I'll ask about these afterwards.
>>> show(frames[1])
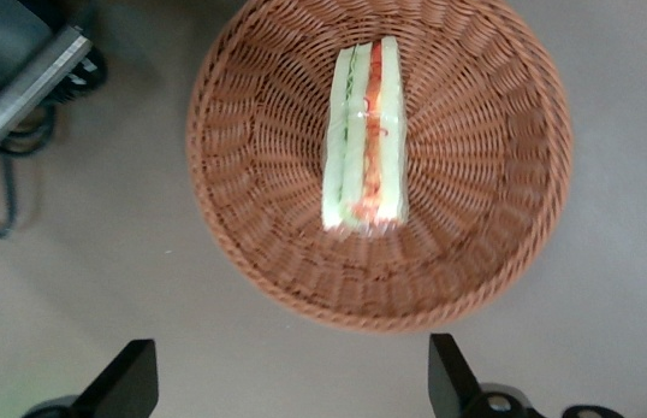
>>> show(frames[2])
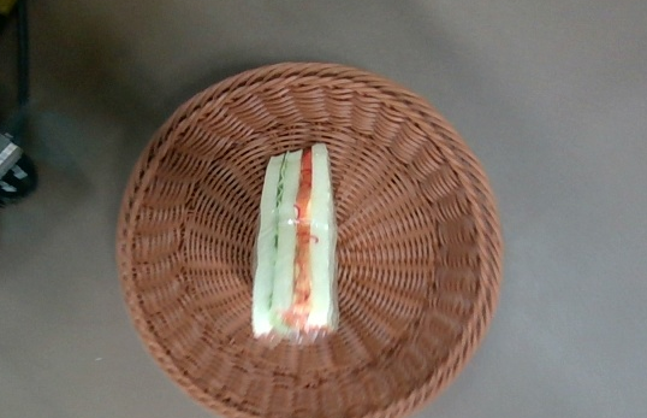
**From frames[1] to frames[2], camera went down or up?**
up

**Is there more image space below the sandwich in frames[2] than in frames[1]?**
no

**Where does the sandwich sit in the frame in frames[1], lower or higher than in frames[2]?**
higher

